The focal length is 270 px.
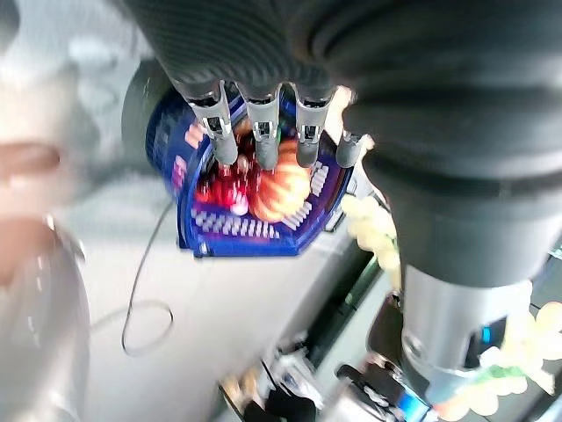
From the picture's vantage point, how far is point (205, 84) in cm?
10.4

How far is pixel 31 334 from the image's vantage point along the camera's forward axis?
24.5 centimetres

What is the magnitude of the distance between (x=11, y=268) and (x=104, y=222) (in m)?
0.472

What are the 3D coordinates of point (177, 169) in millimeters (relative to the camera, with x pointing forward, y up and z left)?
(503, 108, 201)

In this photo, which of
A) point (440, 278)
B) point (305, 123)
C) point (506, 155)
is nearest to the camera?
point (506, 155)

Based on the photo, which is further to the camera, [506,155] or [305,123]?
[305,123]

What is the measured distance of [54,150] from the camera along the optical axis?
1.895 feet

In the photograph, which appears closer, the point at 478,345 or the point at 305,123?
the point at 478,345

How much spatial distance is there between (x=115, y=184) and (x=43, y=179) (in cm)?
13.7

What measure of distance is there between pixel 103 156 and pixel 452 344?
0.765m

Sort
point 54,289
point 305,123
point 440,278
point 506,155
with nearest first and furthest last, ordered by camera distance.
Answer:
point 506,155
point 440,278
point 305,123
point 54,289

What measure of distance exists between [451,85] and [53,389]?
12.34 inches

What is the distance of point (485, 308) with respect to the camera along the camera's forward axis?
2.47 inches

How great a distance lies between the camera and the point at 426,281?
0.224 feet

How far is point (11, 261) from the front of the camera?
1.002 ft

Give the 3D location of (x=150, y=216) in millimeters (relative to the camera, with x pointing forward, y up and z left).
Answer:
(803, 33, 400)

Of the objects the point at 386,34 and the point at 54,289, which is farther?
the point at 54,289

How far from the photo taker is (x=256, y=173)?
60.4 centimetres

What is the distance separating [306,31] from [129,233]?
869 mm

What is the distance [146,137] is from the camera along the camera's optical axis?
0.652m

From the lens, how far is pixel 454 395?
8.3 cm

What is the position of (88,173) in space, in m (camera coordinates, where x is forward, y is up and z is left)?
(0.641, 0.127, 0.464)

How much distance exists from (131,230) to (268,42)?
853 mm
